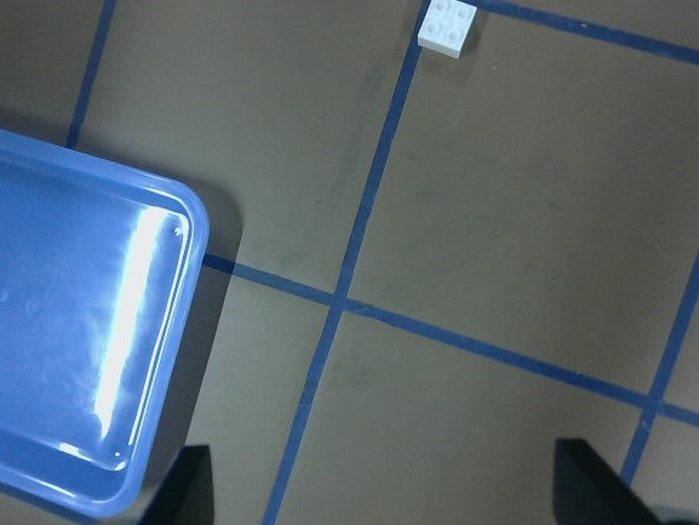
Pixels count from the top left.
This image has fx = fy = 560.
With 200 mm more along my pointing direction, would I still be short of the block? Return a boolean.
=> True
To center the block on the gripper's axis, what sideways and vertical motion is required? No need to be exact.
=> Correction is 62 mm to the right and 194 mm up.
